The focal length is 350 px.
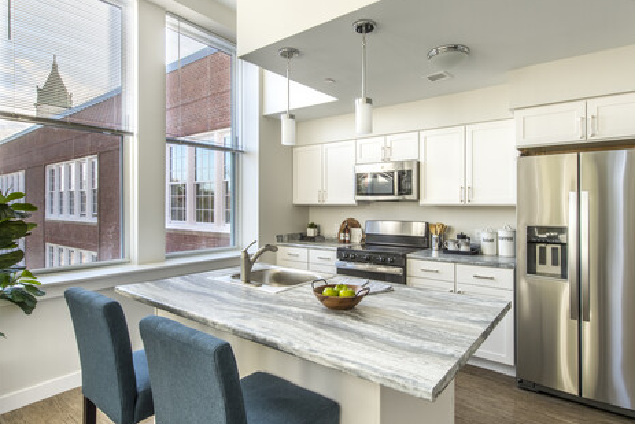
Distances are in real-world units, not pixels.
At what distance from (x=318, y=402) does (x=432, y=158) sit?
284 centimetres

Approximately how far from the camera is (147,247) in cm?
335

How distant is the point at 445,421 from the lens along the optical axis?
1.77 metres

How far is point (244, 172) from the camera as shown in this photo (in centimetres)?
436

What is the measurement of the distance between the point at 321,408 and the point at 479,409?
176cm

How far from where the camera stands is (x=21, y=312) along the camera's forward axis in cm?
259

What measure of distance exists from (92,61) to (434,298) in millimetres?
3291

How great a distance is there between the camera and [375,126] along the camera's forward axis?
13.1 ft

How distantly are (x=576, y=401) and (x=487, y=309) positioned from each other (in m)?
1.66

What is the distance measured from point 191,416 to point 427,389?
2.34ft

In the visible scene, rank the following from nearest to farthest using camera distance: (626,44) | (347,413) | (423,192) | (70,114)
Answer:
(347,413), (626,44), (70,114), (423,192)

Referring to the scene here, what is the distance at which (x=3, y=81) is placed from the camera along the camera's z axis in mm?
2607

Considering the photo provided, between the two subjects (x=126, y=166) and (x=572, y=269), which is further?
(x=126, y=166)

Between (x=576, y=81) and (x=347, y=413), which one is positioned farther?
(x=576, y=81)

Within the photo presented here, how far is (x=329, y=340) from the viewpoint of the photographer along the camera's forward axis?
1.26 metres

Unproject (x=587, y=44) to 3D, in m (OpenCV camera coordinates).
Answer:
(1.84, -1.14, 2.26)

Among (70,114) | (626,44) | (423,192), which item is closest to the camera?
(626,44)

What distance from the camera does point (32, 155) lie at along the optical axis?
2785 mm

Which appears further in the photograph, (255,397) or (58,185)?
(58,185)

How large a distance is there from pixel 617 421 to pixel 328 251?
106 inches

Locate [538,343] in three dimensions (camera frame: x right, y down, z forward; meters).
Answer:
(1.64, 0.97, 2.57)

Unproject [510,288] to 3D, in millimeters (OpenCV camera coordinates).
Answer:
(1560, 612, 2778)

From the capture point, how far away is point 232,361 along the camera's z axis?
1.02 meters
